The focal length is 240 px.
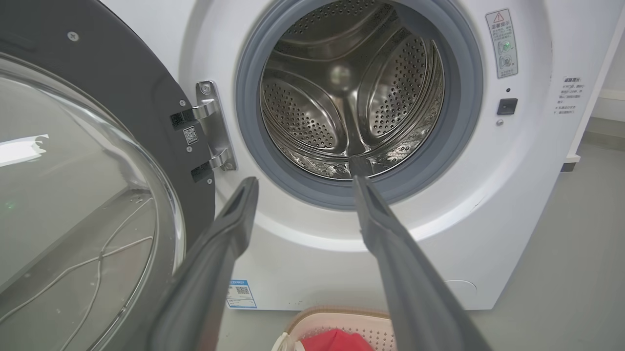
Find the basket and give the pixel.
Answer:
[341, 321]

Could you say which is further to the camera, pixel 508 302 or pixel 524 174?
pixel 508 302

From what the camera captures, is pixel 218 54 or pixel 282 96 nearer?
pixel 218 54

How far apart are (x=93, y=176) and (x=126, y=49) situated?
126 mm

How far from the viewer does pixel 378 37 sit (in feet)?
2.04

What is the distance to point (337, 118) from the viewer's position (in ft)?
2.42

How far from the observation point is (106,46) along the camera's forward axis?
21.5 centimetres

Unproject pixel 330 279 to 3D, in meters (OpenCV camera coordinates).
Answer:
(0.042, 0.228, 0.497)

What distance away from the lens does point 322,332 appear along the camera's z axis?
0.46 meters

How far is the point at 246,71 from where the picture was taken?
32.6cm

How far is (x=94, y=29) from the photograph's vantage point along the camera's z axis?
0.21 m

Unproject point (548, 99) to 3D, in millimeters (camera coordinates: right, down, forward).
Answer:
(302, -89, 295)

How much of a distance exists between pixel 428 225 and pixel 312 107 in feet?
1.52

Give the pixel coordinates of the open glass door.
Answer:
(83, 195)

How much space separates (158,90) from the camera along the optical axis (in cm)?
26.5

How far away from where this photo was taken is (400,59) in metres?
0.65

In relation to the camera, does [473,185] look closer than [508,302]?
Yes

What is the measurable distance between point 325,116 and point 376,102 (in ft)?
0.51

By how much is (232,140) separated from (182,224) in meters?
0.19
